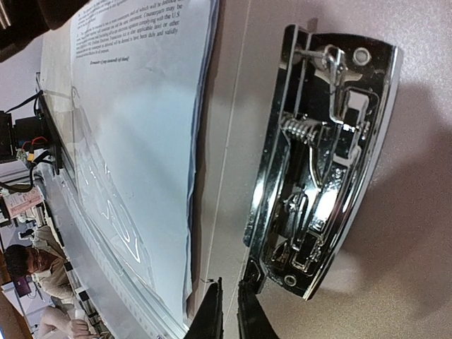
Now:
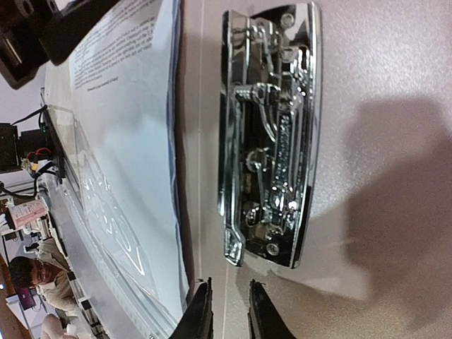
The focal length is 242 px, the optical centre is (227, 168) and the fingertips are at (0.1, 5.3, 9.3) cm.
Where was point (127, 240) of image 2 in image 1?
[126, 230]
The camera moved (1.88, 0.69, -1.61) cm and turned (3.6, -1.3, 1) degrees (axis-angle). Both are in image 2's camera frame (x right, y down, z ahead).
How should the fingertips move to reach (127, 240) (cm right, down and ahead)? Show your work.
In image 1: (126, 230)
Lens distortion: too large to triangulate
Depth by eye ≈ 19.5 cm
Right of the camera ≈ -8.8 cm
Down from the camera ≈ 6.4 cm
From the fingertips = (right, down, depth) - fingertips = (-8.8, 6.4, 19.5) - (0.1, 5.3, 9.3) = (-8.9, 1.1, 10.2) cm
Would the fingertips close on that exact spot? no
